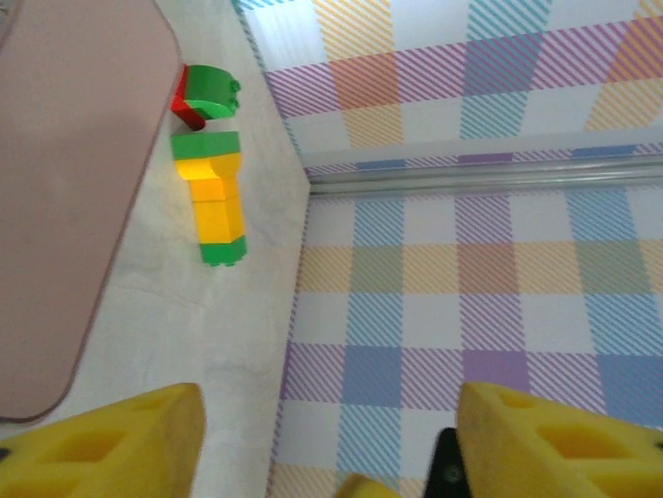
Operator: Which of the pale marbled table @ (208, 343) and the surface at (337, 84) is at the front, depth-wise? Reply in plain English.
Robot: The pale marbled table @ (208, 343).
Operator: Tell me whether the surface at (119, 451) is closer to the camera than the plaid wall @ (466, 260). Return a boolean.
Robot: True
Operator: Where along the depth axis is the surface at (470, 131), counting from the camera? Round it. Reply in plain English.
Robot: 25 in or so.
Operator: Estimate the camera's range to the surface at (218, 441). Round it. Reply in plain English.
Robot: About 16 in.
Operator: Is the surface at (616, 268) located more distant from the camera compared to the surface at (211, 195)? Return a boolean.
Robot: True
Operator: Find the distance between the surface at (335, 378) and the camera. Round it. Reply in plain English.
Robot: About 24 in.
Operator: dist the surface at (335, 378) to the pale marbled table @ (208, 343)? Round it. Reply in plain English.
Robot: My estimate is 11 in.
